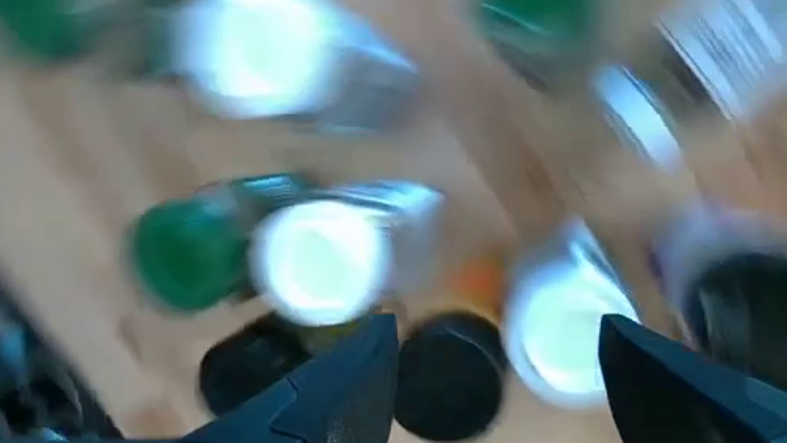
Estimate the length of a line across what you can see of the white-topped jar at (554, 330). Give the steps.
Real size: about 4.5 cm
Edge pixels: (509, 357), (626, 290)
Size in the image = sqrt((626 - 509)^2 + (357 - 290)^2) = 135 px
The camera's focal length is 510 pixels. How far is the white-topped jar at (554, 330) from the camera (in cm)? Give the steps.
Depth = focal length * real size / size in the image = 510 * 4.5 / 135 = 17.0 cm
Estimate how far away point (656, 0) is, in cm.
23.5
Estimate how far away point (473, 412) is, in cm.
17.5
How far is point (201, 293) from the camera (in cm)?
19.1
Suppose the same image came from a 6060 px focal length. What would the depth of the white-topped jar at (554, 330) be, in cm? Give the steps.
Depth = focal length * real size / size in the image = 6060 * 4.5 / 135 = 202.0 cm
